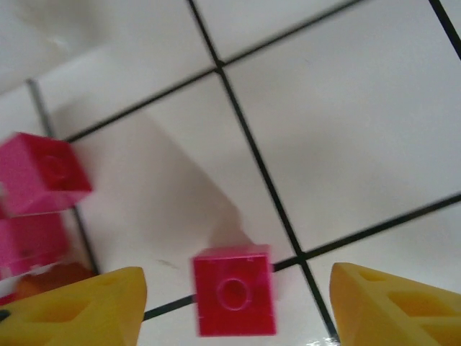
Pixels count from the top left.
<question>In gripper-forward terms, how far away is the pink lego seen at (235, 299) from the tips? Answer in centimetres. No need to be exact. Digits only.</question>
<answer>1</answer>
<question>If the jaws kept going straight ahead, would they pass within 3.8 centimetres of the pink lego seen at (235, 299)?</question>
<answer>yes</answer>
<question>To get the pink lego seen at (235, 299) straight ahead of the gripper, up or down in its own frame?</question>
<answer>down</answer>
